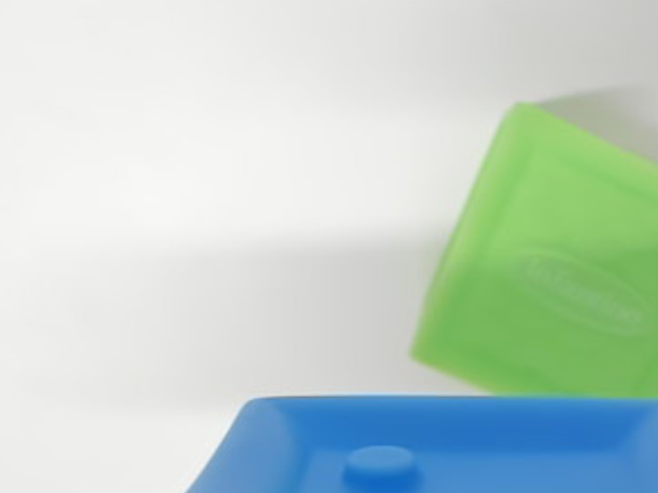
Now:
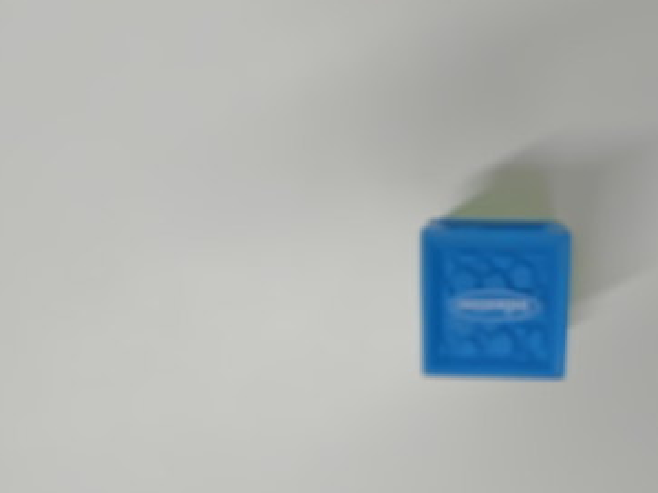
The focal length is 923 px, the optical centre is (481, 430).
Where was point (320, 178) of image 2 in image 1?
out of view
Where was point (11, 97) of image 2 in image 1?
out of view
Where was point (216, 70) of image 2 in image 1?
out of view
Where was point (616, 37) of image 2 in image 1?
out of view
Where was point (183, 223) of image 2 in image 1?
out of view
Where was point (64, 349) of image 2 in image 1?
out of view
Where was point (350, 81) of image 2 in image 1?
out of view
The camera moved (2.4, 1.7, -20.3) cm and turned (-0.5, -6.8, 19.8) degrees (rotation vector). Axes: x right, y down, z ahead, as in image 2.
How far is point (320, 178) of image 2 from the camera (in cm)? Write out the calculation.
In image 1: out of view, so can't triangulate
Estimated depth ≈ 42.1 cm
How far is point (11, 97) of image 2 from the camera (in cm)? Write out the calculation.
In image 1: out of view, so can't triangulate
Estimated depth ≈ 41.3 cm
